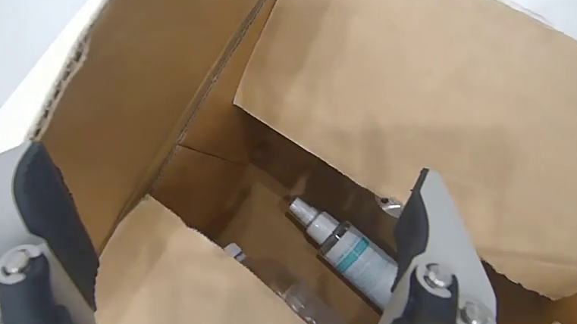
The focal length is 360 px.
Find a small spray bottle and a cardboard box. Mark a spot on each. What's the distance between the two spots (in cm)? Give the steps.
Small spray bottle: pixel (348, 250), depth ≈ 29.8 cm
Cardboard box: pixel (257, 59), depth ≈ 23.8 cm
Offset in the image plane ≈ 16.3 cm
Depth offset = 29.8 - 23.8 = 6.0 cm
Distance = √(offset in the image plane² + depth offset²) = √(16.3² + 6.0²) = 17.4 cm
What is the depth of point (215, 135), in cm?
26.6
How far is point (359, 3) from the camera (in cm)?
20.5
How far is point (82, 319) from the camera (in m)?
0.087
